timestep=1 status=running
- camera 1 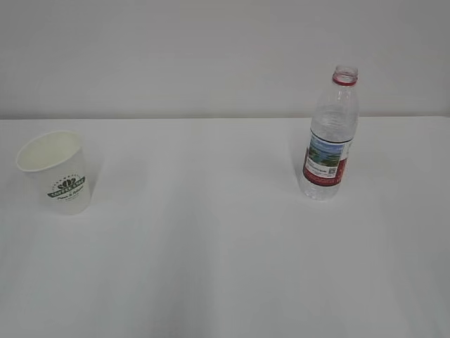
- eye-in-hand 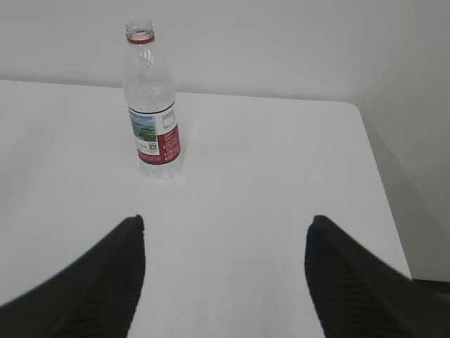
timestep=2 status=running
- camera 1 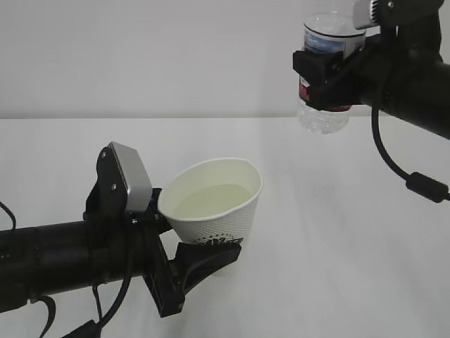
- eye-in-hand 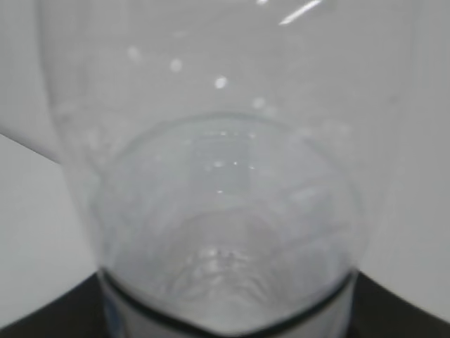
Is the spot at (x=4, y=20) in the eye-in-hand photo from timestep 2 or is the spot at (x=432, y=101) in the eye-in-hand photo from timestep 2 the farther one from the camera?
The spot at (x=4, y=20) in the eye-in-hand photo from timestep 2.
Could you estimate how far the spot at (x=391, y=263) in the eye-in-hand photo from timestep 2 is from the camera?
~372 millimetres.
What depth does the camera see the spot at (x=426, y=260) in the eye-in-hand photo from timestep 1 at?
~1033 millimetres.
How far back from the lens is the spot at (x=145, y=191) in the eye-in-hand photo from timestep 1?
~502 millimetres.
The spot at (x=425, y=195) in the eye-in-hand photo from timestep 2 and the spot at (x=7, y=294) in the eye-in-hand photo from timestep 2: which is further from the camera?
The spot at (x=7, y=294) in the eye-in-hand photo from timestep 2.
